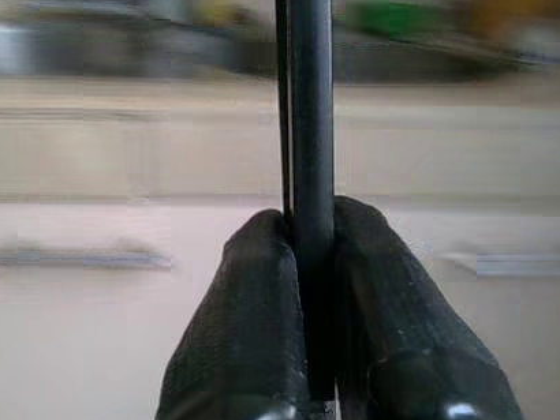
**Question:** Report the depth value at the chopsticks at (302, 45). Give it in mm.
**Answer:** Roughly 82 millimetres

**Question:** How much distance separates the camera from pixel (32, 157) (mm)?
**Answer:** Roughly 443 millimetres

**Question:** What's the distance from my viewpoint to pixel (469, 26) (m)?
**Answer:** Roughly 0.85 metres

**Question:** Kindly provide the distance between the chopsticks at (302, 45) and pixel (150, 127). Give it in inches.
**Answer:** Roughly 15 inches

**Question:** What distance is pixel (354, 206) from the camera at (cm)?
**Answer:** Roughly 9 centimetres

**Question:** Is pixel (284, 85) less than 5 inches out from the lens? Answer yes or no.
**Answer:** Yes

